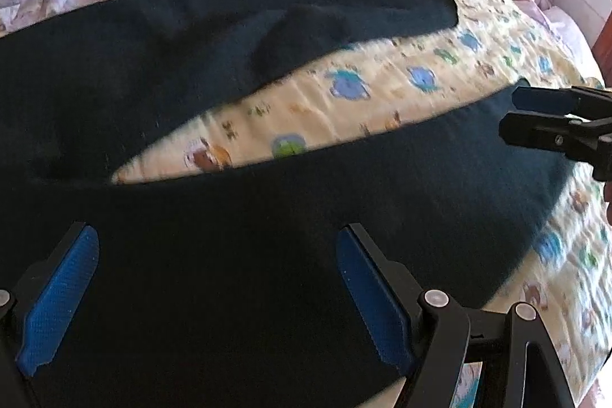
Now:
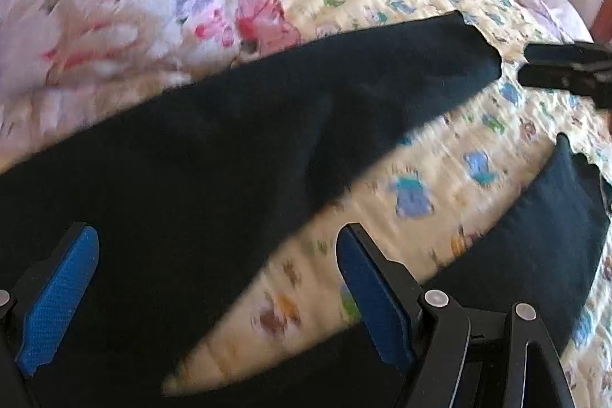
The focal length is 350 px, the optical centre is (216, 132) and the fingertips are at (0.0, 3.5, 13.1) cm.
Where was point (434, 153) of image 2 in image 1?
[376, 60]
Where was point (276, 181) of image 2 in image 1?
[224, 55]
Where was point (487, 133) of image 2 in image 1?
[437, 60]
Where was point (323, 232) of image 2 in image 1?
[262, 100]
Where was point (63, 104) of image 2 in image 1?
[67, 1]
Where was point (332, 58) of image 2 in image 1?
out of view
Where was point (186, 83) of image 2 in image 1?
out of view
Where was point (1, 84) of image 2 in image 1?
out of view
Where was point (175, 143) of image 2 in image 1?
[146, 22]
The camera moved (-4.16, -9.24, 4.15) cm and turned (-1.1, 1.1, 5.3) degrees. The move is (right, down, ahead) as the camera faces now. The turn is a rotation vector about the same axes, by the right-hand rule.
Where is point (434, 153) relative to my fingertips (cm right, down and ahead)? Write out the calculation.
Match in image 1: (376, 60)
Lens distortion: too large to triangulate
Depth by eye ≈ 22.6 cm
Right of the camera ≈ 16.4 cm
Down from the camera ≈ 1.6 cm
From the fingertips = (right, down, depth) − fingertips = (16.4, 1.6, 22.6) − (0.0, 3.5, 13.1) = (16.4, -1.9, 9.5) cm
Is that point where the fingertips would close? no
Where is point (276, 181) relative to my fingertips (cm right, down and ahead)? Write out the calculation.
Match in image 1: (224, 55)
Lens distortion: small
With the camera's turn undone = (224, 55) rotated by (1.1, -1.1, -5.3) degrees = (210, 48)
Disparity in y = 48 − 181 = -133 px
Pixels from centre = 48 − 132 = -84 px
Depth = (focal length × move down − pixels from centre × move ahead) / disparity = (350 × (-9.24) − (-84) × 4.15) / (-133) = (-3234 − (-348.6)) / (-133) = -2885.4 / (-133) = 21.7 cm
Right of the camera = (x − centre x) × depth / focal length = (276 − 216) × 21.7 / 350 = 3.7 cm
Down from the camera = (y − centre y) × depth / focal length = (181 − 132) × 21.7 / 350 = 3.0 cm
From the fingertips = (right, down, depth) − fingertips = (3.7, 3.0, 21.7) − (0.0, 3.5, 13.1) = (3.7, -0.5, 8.6) cm
Is that point where the fingertips would close? no
